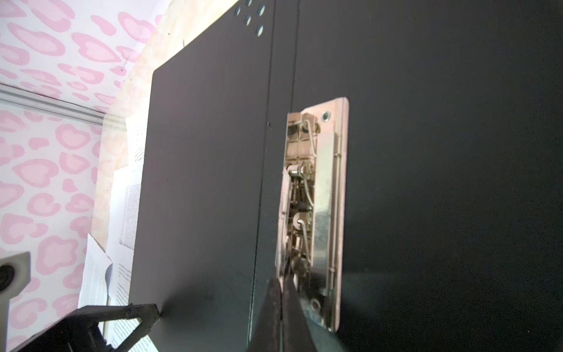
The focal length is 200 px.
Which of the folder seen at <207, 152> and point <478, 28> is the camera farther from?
The folder seen at <207, 152>
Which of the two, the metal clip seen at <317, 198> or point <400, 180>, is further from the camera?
The metal clip seen at <317, 198>
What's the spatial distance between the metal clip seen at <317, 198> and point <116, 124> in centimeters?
54.3 cm
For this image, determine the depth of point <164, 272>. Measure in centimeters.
20.2 cm
